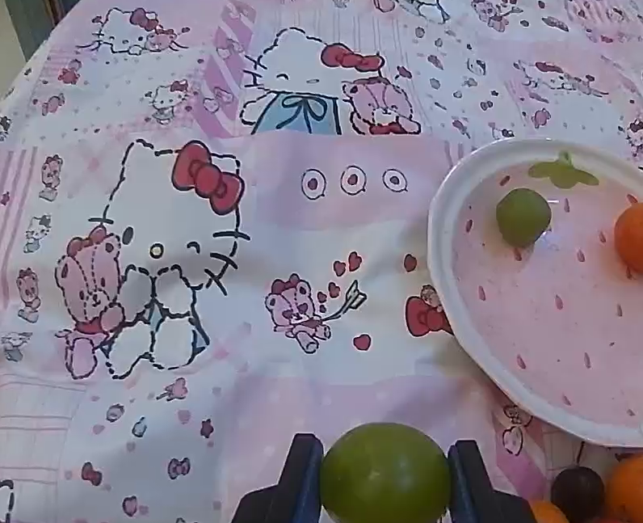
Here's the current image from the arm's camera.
Query: Tell me the distance from the viewpoint to the spot at (250,437). (in millimeters) No need to be exact.
Result: 189 mm.
Query: What's the camera's distance to the spot at (546,423) in millimeters? No need to be exact.
Result: About 205 mm from the camera.
Query: What distance is there between the spot at (540,221) and the spot at (468,403) in millimeters? No need to be exact.
Result: My estimate is 114 mm.
Query: camera to the spot at (468,403) distance pls
(in millimeters) No need to be exact.
Result: 208 mm from the camera.
Query: How much is the distance from the spot at (86,464) to the spot at (556,102) in millimeters? No need to be exact.
Result: My estimate is 364 mm.
